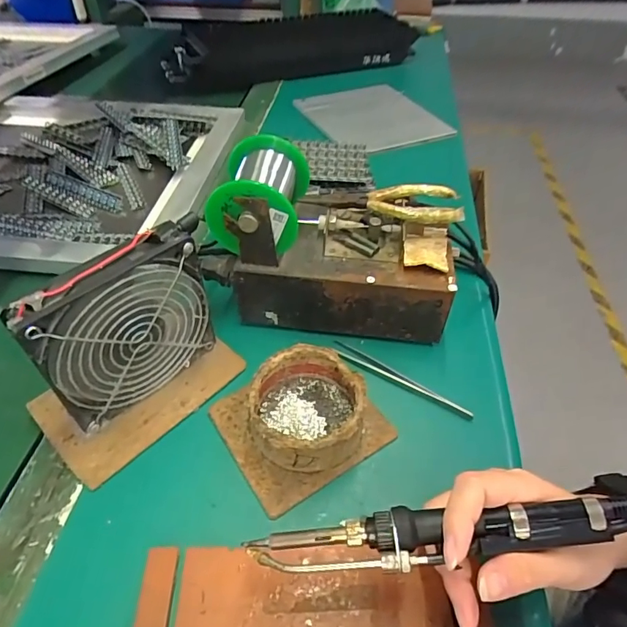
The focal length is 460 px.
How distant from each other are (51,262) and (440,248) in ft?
1.217

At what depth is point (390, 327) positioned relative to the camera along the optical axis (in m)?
0.393

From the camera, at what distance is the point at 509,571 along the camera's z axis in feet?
0.739

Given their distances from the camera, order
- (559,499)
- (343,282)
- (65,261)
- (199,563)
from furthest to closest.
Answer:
(65,261) → (343,282) → (199,563) → (559,499)

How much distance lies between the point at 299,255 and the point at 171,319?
4.58 inches

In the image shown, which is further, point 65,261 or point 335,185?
point 335,185

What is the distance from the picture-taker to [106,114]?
2.193 feet

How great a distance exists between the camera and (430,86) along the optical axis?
3.347 feet

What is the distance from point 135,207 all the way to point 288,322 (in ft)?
0.877

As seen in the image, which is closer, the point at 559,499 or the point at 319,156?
the point at 559,499

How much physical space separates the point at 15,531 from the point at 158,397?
12.1cm

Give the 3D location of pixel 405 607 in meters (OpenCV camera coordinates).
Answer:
(0.053, 0.168, 0.262)

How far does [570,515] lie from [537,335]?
1.545 m

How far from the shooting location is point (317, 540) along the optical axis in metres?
0.244

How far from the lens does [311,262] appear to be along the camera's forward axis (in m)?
0.375

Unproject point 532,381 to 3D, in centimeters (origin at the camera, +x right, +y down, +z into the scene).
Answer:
(74.2, 22.9, 155.0)

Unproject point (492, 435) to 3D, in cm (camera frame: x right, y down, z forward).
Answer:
(13.4, 9.2, 34.3)

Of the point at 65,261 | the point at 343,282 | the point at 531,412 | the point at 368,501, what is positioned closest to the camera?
the point at 368,501

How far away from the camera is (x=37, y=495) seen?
0.311m

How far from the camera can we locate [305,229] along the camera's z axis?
39.7 centimetres

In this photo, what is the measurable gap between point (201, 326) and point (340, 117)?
19.03 inches

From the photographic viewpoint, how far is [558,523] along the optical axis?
0.233 meters
